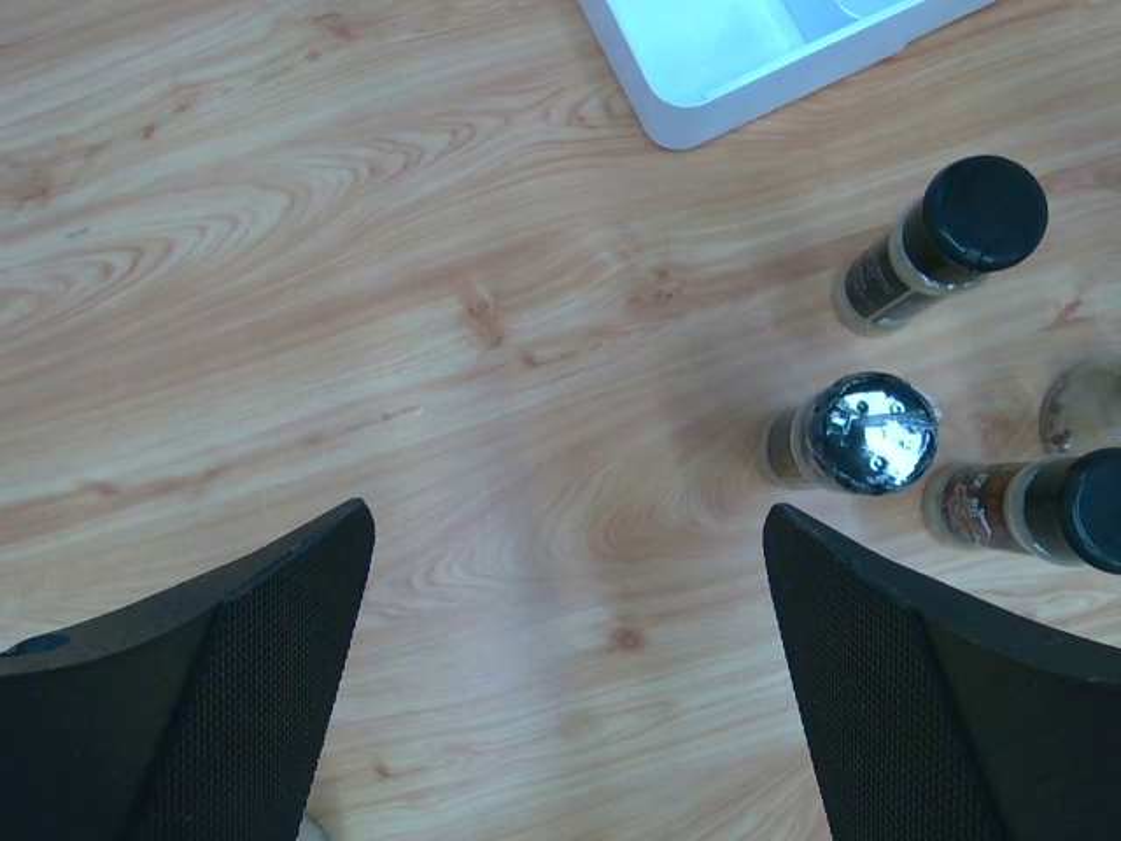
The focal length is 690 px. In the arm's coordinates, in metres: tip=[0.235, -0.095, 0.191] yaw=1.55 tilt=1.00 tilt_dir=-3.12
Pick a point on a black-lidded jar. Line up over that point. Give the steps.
Black-lidded jar: pixel (978, 219)
Going straight down, the gripper lands at: (597, 520)
Error right in the image ≈ 0.132 m
Error up in the image ≈ 0.100 m
Image right, in the arm's axes = (cos(yaw), sin(yaw)) = (cos(1.55), sin(1.55)) = (0.021, 1.000)
Image up, in the arm's axes = (-sin(yaw), cos(yaw)) = (-1.000, 0.021)
Move = error right · image right + error up · image up = 0.132 · (0.021, 1.000) + 0.100 · (-1.000, 0.021) = (-0.097, 0.134) m
Target = tip + move = (0.235, -0.095) + (-0.097, 0.134) = (0.138, 0.039) m
Length of the move = √((-0.097)² + 0.134²) = 0.165 m
Lined up already (within 0.02 m)? 0.165 ≥ 0.02, so no
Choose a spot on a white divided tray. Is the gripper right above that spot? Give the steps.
White divided tray: pixel (703, 65)
Going straight down, the gripper lands at: (597, 520)
Error right in the image ≈ 0.055 m
Error up in the image ≈ 0.229 m
Image right, in the arm's axes = (cos(yaw), sin(yaw)) = (cos(1.55), sin(1.55)) = (0.021, 1.000)
Image up, in the arm's axes = (-sin(yaw), cos(yaw)) = (-1.000, 0.021)
Move = error right · image right + error up · image up = 0.055 · (0.021, 1.000) + 0.229 · (-1.000, 0.021) = (-0.228, 0.060) m
Target = tip + move = (0.235, -0.095) + (-0.228, 0.060) = (0.007, -0.035) m
Length of the move = √((-0.228)² + 0.060²) = 0.236 m
Lined up (within 0.02 m)? 0.236 ≥ 0.02, so no
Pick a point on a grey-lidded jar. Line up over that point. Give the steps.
Grey-lidded jar: pixel (862, 437)
Going straight down, the gripper lands at: (597, 520)
Error right in the image ≈ 0.089 m
Error up in the image ≈ 0.027 m
Image right, in the arm's axes = (cos(yaw), sin(yaw)) = (cos(1.55), sin(1.55)) = (0.021, 1.000)
Image up, in the arm's axes = (-sin(yaw), cos(yaw)) = (-1.000, 0.021)
Move = error right · image right + error up · image up = 0.089 · (0.021, 1.000) + 0.027 · (-1.000, 0.021) = (-0.025, 0.090) m
Target = tip + move = (0.235, -0.095) + (-0.025, 0.090) = (0.210, -0.005) m
Length of the move = √((-0.025)² + 0.090²) = 0.093 m
Lined up already (within 0.02 m)? 0.093 ≥ 0.02, so no
